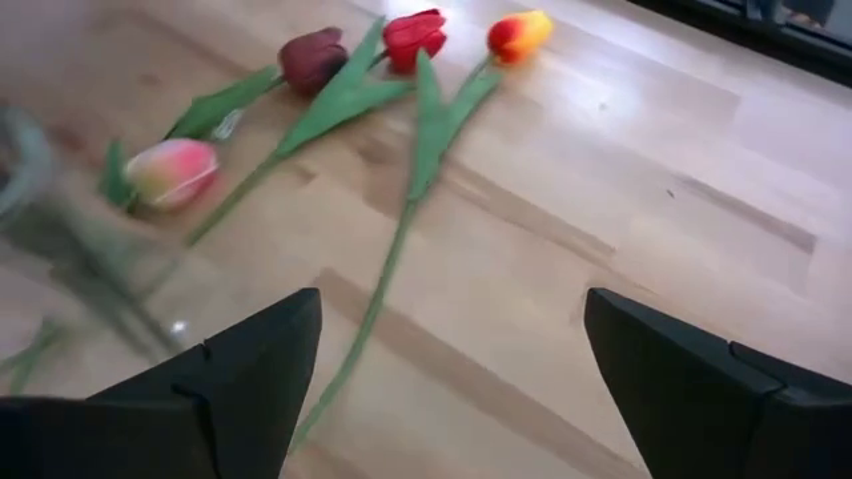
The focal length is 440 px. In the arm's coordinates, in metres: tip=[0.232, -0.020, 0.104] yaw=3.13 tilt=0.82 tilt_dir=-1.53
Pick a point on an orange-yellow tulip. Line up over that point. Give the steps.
Orange-yellow tulip: pixel (519, 33)
Spot straight below the gripper: (456, 379)
Offset right in the image ≈ 0.050 m
Offset up in the image ≈ 0.227 m
Image right, in the arm's axes = (cos(yaw), sin(yaw)) = (cos(3.13), sin(3.13)) = (-1.000, 0.012)
Image up, in the arm's axes = (-sin(yaw), cos(yaw)) = (-0.012, -1.000)
Move = offset right · image right + offset up · image up = 0.050 · (-1.000, 0.012) + 0.227 · (-0.012, -1.000) = (-0.053, -0.226) m
Goal = tip + move = (0.232, -0.020) + (-0.053, -0.226) = (0.179, -0.246) m
Length of the move = √((-0.053)² + (-0.226)²) = 0.232 m
Already lined up (within 0.02 m)? 0.232 ≥ 0.02, so no
